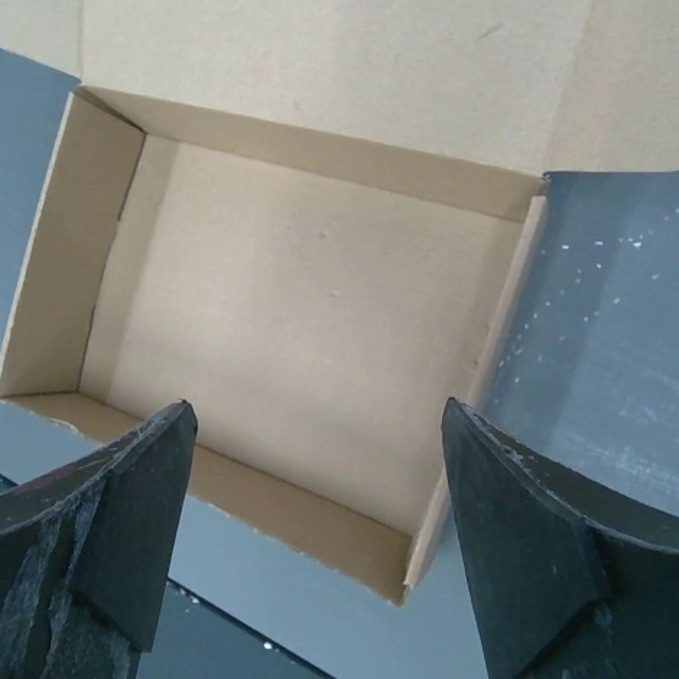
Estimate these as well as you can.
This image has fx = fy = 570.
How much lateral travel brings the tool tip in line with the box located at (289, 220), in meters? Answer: 0.021 m to the left
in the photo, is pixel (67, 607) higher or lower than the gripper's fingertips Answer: lower
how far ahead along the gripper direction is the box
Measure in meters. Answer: 0.187 m
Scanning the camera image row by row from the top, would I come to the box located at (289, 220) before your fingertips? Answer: yes
